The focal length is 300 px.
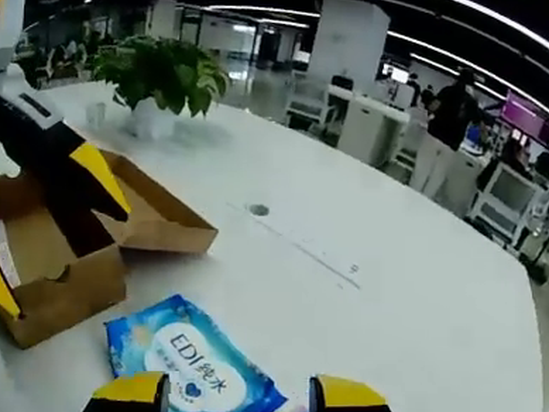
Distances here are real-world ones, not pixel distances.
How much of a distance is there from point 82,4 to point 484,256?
7065 mm

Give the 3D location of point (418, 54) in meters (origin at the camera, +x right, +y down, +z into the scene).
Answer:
(3.153, -3.298, 5.312)

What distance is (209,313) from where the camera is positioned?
0.346 meters

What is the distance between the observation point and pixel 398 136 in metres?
3.041

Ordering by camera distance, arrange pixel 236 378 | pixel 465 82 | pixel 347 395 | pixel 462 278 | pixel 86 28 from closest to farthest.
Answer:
pixel 347 395 → pixel 236 378 → pixel 462 278 → pixel 465 82 → pixel 86 28

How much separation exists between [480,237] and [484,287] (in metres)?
0.299

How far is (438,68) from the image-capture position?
17.220 ft

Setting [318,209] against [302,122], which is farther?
[302,122]

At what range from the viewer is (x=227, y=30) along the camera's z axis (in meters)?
5.492

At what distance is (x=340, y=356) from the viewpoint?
33.6 cm

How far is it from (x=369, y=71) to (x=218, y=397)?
226.51 inches

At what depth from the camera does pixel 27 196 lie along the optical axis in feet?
1.291

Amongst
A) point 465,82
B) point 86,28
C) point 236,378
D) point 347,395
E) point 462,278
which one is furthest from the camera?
point 86,28

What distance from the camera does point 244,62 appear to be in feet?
18.726

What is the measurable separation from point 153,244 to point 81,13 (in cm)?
673.6

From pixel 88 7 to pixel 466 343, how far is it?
7.113m

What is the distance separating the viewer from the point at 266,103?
4.806m

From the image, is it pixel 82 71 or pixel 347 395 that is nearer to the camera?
pixel 347 395

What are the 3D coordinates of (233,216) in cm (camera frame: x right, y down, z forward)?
(-7.5, 1.9, 54.5)

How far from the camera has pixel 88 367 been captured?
0.234 metres

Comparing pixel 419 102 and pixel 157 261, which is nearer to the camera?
pixel 157 261

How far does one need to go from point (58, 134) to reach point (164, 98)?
614mm

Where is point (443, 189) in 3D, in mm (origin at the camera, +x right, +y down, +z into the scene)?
(1642, -192, 2565)
